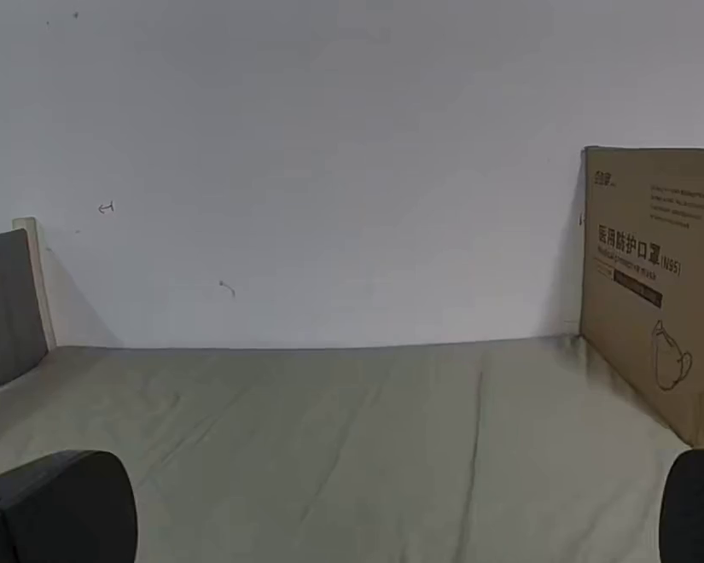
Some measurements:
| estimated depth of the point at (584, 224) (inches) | 45.0 |
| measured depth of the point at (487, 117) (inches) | 42.9 |
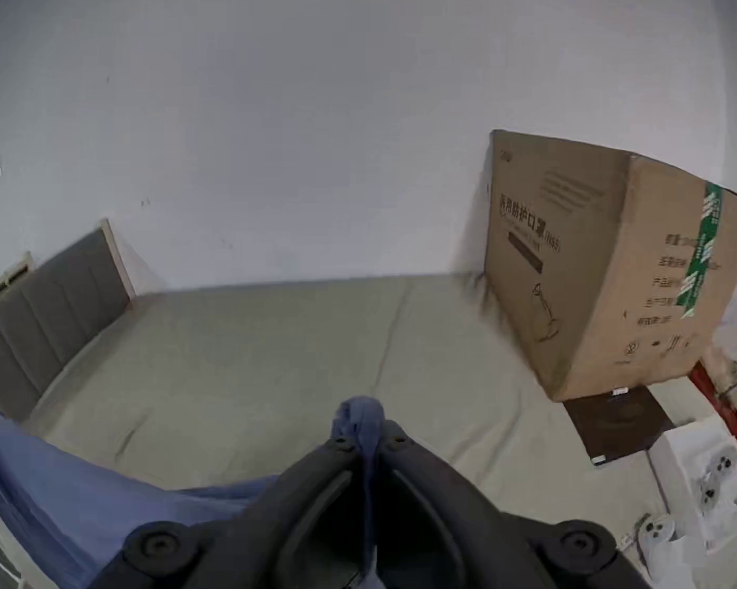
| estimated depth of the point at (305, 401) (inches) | 23.1 |
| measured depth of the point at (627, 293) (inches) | 15.1 |
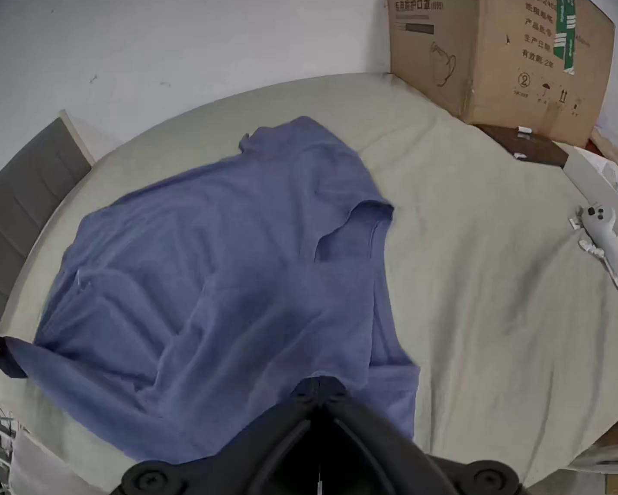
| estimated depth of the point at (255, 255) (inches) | 10.4 |
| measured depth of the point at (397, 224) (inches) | 10.4 |
